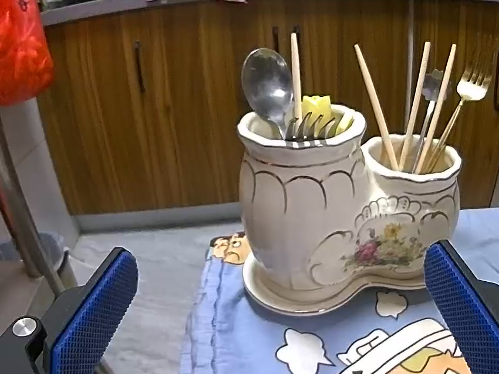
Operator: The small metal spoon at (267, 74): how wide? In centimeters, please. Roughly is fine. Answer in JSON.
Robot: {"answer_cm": 3}
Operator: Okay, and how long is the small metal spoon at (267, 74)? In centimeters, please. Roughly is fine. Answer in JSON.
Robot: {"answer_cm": 5}
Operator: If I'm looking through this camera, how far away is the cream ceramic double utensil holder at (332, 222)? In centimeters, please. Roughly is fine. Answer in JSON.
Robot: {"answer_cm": 22}
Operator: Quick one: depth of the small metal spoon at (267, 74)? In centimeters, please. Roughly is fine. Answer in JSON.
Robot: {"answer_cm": 25}
